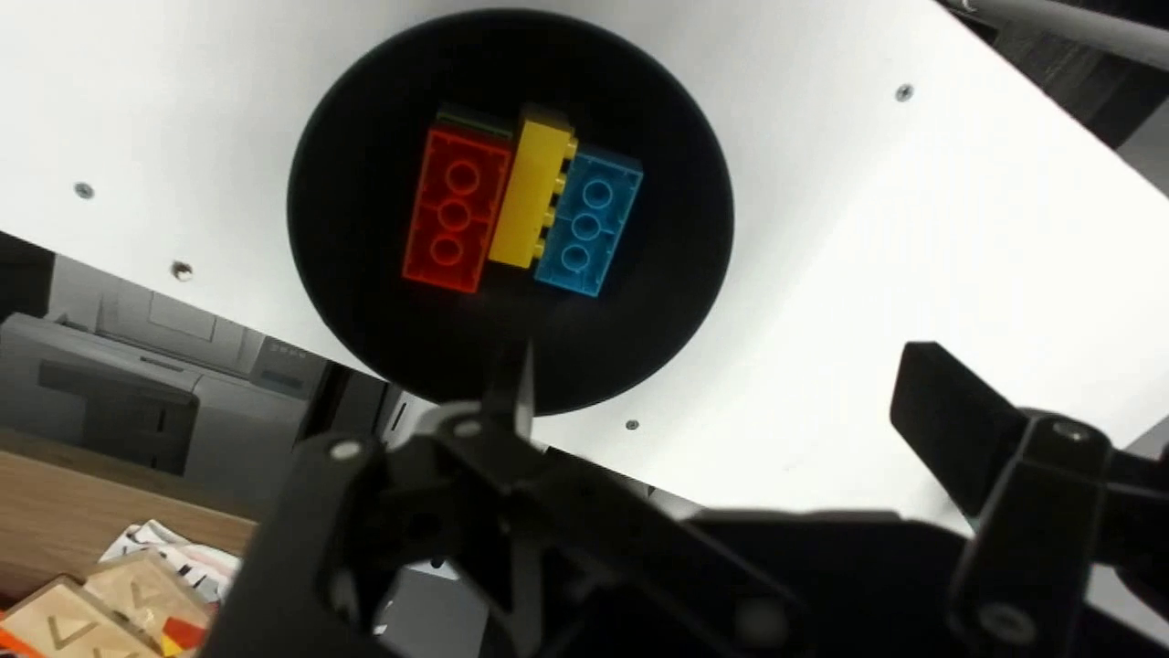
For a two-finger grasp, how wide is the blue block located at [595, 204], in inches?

1.2 in.

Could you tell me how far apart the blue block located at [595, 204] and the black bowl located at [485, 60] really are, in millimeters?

74 mm.

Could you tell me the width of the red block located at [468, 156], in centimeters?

3.3 cm.

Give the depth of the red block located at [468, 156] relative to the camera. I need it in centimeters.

26.6 cm.

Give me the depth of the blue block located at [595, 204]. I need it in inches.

11.6 in.

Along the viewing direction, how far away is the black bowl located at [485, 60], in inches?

10.9 in.

